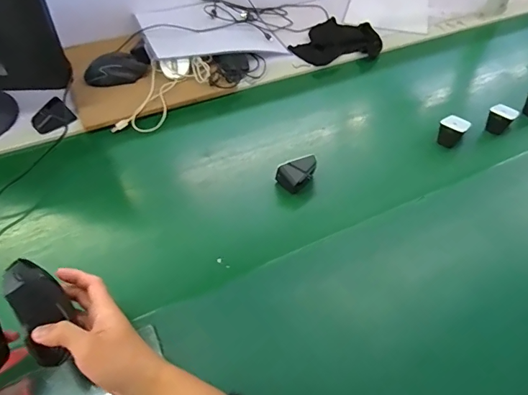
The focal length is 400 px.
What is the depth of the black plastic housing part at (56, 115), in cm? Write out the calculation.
Edge pixels: (37, 132), (67, 106)
Real span ≈ 7.1 cm
Apparent span = √((67 − 37)² + (132 − 106)²) = 40 px
Distance = focal length × real span / apparent span = 400 × 7.1 / 40 = 71.0 cm
